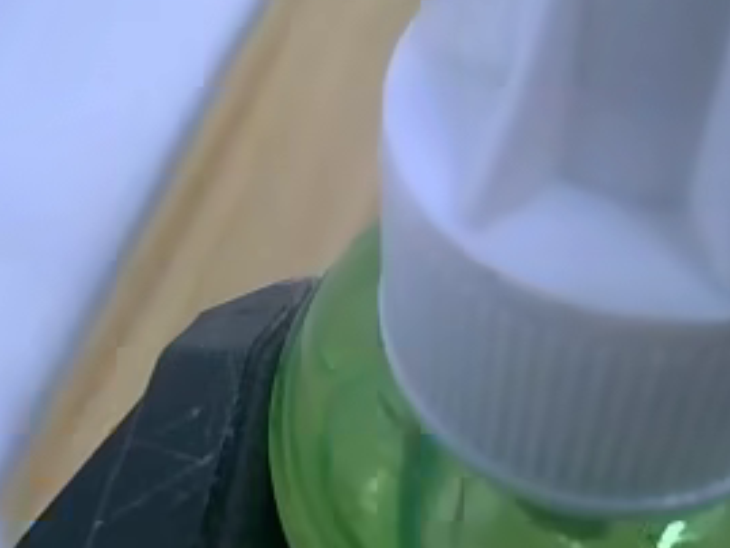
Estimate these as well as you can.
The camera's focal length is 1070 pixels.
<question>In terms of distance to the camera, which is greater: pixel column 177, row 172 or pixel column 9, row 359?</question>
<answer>Pixel column 177, row 172</answer>
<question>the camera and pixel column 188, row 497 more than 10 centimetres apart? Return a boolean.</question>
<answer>False</answer>
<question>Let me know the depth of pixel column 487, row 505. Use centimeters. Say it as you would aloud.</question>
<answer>Six centimetres</answer>
